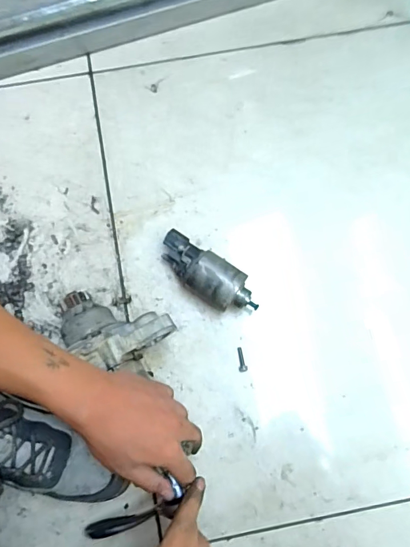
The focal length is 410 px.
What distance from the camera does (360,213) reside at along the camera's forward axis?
1.766 feet

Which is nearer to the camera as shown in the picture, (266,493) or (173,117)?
(266,493)

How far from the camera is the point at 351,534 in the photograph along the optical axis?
454mm

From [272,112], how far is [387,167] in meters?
0.170

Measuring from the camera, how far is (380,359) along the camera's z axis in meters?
0.499

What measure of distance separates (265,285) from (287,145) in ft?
0.638

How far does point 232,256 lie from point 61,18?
37.7 centimetres

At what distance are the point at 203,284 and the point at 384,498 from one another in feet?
1.032

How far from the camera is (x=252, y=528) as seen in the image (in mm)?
456

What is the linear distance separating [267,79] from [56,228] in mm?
354

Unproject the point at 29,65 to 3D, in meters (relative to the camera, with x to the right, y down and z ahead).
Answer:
(-0.242, -0.286, 0.566)

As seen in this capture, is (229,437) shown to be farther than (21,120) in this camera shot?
No

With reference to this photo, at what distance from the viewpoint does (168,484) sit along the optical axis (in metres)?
0.385

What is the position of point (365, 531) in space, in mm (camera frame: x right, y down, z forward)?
(177, 285, 454)

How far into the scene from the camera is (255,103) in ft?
1.859

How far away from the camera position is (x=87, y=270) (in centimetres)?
51.7

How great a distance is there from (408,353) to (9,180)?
55.0 cm

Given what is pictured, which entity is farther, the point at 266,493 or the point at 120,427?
the point at 266,493

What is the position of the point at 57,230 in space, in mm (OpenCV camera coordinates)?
(-189, -55, 528)

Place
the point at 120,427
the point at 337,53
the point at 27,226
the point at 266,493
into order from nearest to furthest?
the point at 120,427 < the point at 266,493 < the point at 27,226 < the point at 337,53

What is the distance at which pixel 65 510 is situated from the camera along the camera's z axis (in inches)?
18.12

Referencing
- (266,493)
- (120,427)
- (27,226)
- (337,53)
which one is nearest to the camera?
(120,427)

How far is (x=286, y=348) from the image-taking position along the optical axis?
50.1 centimetres
